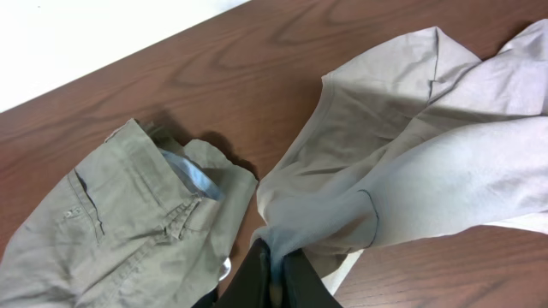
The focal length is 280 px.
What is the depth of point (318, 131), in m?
0.398
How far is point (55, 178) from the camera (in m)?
0.515
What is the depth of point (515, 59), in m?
0.349
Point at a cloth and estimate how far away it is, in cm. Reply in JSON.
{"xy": [121, 244], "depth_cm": 30.7}
